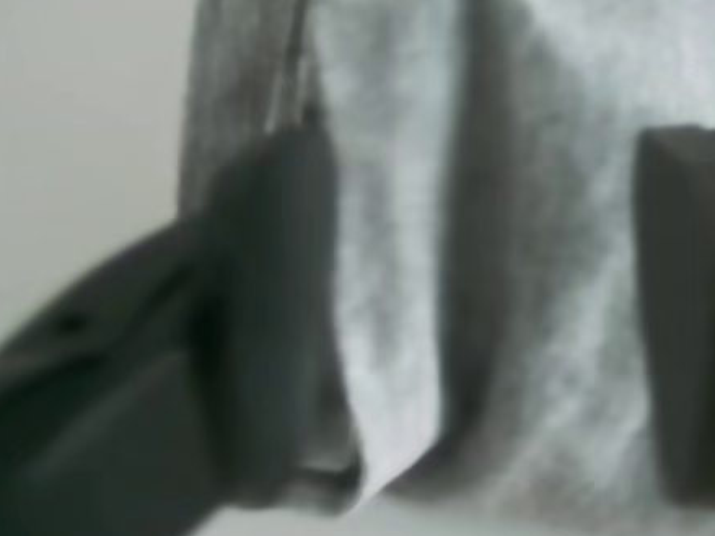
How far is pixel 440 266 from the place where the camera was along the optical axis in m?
0.16

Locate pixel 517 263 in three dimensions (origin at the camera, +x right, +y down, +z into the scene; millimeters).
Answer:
(29, -1, 157)

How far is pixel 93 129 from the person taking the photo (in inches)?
7.20

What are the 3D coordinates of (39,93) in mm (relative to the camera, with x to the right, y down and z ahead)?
(-60, -34, 183)

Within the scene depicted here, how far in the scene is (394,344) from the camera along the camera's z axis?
0.16m

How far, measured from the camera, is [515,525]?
0.18 meters

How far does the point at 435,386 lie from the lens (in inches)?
6.77

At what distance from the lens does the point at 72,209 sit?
185 mm

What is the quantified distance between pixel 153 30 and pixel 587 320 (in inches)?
3.95

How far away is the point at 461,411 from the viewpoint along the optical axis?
0.18 metres

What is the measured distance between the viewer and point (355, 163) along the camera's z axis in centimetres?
16.0

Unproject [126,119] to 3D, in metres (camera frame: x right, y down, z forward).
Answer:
(-0.044, -0.029, 0.182)

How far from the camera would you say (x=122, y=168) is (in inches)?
7.21
